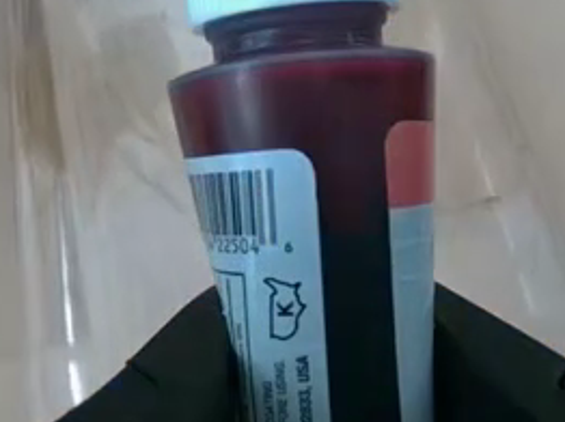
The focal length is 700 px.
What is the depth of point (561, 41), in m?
0.23
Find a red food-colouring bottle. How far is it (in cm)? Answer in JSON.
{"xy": [307, 113], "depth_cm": 7.2}
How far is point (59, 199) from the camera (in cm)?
20.1
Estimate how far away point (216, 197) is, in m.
0.08
